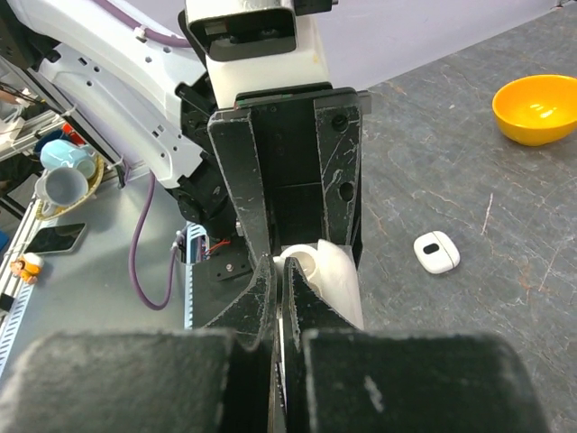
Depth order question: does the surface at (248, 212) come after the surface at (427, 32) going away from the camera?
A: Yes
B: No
B
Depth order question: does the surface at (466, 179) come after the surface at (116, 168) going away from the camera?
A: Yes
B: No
B
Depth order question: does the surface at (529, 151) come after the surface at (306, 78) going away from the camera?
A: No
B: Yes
B
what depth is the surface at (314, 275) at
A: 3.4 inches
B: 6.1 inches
B
